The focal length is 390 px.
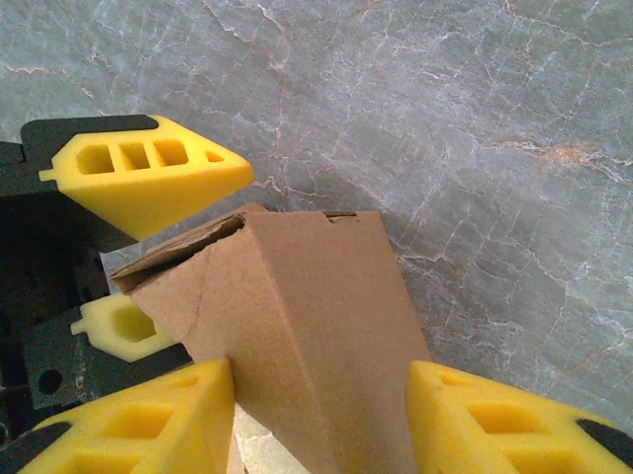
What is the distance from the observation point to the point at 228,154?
141 mm

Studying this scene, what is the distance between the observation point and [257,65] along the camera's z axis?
0.230 meters

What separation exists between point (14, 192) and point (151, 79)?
180mm

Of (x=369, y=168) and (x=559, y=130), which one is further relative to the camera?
(x=369, y=168)

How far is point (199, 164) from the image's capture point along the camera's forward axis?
0.441 ft

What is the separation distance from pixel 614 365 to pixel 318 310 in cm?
15.8

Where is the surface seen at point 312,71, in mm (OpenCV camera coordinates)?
(-5, -92, 218)

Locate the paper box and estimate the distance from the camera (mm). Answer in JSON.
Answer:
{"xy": [316, 296], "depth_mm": 100}

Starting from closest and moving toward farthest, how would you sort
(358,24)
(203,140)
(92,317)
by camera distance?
(92,317)
(203,140)
(358,24)

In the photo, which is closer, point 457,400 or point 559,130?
point 457,400

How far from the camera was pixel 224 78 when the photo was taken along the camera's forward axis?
0.783 feet

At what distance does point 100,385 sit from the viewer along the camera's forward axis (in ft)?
0.329

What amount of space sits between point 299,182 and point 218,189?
8.4 centimetres

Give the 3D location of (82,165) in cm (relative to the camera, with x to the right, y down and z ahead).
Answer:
(-7.4, -2.1, 12.0)

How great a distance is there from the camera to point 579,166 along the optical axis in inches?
6.85

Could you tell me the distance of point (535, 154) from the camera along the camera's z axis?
0.591ft

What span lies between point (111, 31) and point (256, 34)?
0.120 meters

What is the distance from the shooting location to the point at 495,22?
0.600ft
